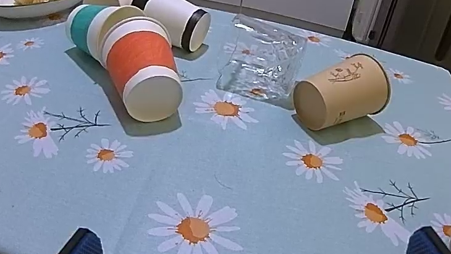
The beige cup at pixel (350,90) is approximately 5.5 centimetres in width.
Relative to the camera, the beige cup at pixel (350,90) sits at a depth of 36.1 centimetres.
